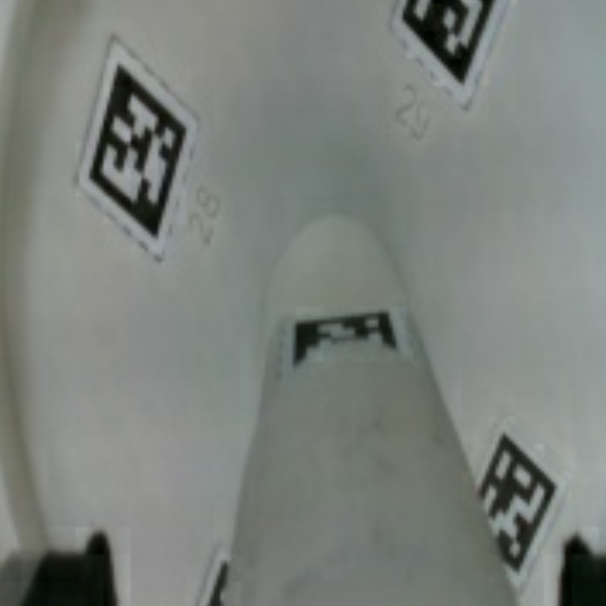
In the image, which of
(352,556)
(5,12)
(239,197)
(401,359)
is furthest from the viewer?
(239,197)

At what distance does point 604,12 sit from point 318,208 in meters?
0.081

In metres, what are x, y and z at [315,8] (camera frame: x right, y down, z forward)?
(0.003, -0.044, 0.144)

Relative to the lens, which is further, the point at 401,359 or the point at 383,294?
the point at 383,294

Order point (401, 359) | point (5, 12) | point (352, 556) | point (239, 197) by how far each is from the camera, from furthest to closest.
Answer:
point (239, 197) > point (5, 12) > point (401, 359) > point (352, 556)

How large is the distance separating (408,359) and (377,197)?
0.196 ft

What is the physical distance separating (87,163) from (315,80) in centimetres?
6.4

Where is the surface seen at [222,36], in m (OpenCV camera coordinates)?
(-0.022, -0.040, 0.145)

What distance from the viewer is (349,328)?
0.108 metres

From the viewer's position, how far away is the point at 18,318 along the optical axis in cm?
15.6

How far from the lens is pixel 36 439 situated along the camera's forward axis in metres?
0.162

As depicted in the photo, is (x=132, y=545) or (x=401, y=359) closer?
(x=401, y=359)

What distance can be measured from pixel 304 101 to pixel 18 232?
82 mm

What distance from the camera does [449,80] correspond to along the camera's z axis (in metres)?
0.148

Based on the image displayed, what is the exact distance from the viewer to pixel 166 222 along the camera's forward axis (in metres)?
0.153

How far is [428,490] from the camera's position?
69 millimetres

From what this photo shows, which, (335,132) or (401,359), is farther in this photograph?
(335,132)

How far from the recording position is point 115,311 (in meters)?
0.157

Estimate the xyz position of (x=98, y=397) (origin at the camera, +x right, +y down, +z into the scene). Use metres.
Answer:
(-0.061, 0.016, 0.161)

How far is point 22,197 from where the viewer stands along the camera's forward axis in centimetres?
15.0

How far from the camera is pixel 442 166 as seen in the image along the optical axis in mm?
151

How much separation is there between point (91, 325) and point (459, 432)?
11.1cm
